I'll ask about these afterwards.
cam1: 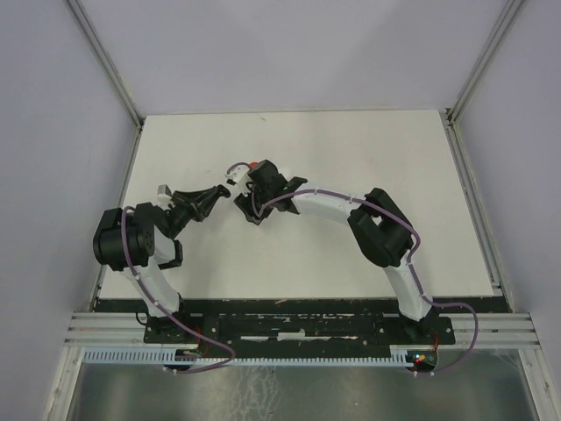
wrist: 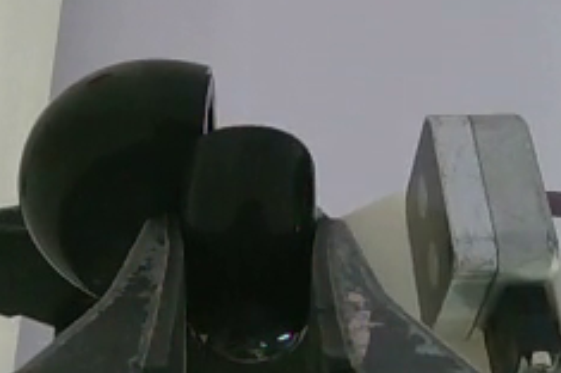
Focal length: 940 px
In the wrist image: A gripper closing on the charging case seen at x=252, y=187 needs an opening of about two centimetres.
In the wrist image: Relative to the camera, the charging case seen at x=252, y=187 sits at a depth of thirteen centimetres.
